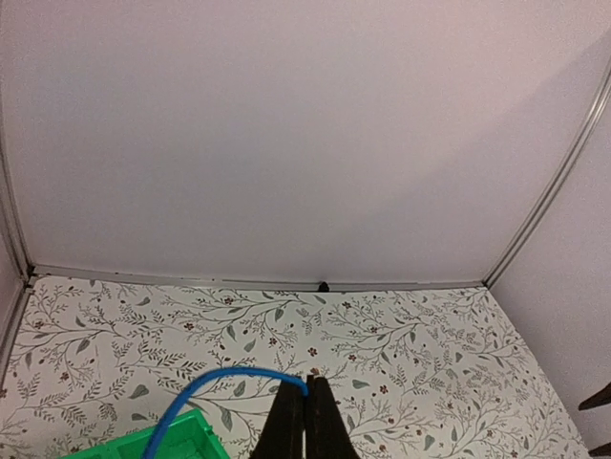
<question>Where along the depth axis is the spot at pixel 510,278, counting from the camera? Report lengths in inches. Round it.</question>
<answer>33 inches</answer>
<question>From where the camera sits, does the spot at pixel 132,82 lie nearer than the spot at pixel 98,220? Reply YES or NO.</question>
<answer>YES</answer>
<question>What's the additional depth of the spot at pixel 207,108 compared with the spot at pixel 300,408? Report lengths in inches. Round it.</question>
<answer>13 inches</answer>
